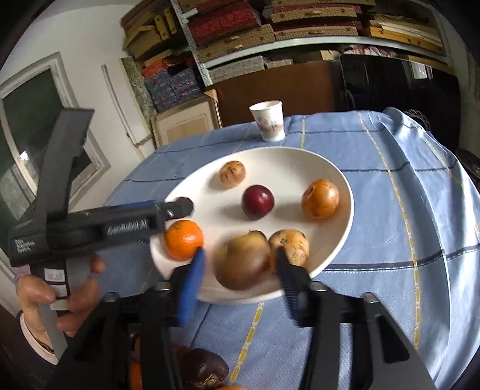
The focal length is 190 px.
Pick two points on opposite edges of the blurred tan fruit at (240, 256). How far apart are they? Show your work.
Physical size: about 4.7 cm
Edge pixels: (234, 236), (251, 288)
Apparent size = sqrt((251 - 234)^2 + (288 - 236)^2) = 55 px
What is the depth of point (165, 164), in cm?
50.3
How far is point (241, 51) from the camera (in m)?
0.896
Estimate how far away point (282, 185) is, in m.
0.267
